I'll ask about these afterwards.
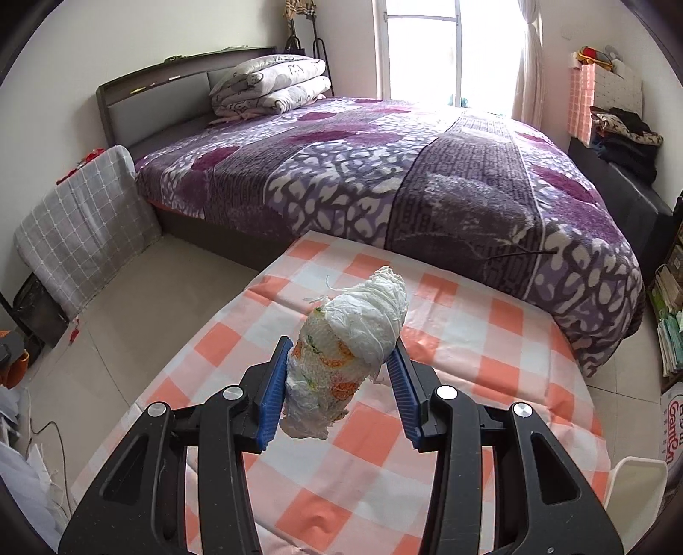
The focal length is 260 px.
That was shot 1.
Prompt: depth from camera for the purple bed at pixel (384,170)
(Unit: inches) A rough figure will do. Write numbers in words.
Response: Eighteen inches.

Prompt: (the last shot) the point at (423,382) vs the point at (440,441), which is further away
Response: The point at (423,382).

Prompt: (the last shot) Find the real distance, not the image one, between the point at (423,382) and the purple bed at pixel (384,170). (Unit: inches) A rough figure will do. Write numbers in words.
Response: Eighteen inches.

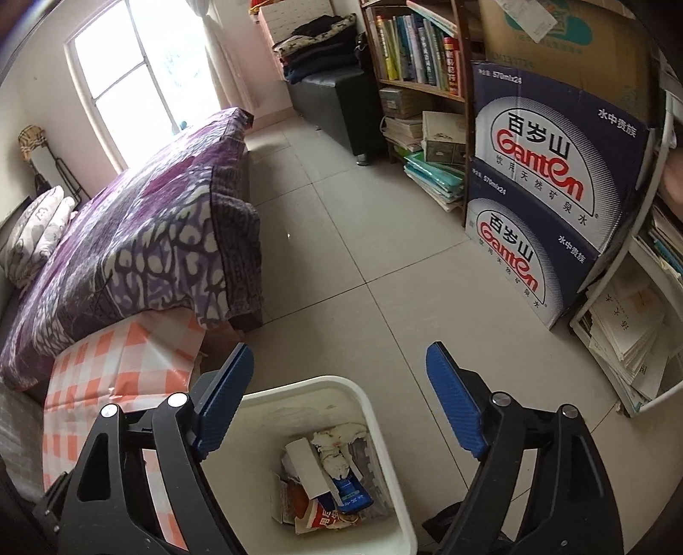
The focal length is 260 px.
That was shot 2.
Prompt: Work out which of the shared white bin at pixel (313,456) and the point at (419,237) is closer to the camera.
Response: The shared white bin at pixel (313,456).

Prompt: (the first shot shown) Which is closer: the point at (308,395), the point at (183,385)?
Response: The point at (308,395).

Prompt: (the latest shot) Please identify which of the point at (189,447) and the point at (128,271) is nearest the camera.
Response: The point at (189,447).

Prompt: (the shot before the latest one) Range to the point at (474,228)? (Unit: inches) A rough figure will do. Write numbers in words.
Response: Fifteen inches.

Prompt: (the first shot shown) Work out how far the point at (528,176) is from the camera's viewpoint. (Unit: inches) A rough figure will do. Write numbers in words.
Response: Eighteen inches.

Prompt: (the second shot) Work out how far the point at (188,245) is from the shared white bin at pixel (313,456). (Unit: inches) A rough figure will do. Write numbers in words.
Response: Fifteen inches.

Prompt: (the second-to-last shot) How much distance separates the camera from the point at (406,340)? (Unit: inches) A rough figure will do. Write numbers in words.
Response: Twelve inches.

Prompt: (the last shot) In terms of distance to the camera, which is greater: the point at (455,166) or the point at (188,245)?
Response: The point at (455,166).

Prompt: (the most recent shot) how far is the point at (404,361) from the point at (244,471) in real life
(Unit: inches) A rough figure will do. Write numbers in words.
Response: Fourteen inches.

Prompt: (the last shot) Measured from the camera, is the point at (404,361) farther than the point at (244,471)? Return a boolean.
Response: True

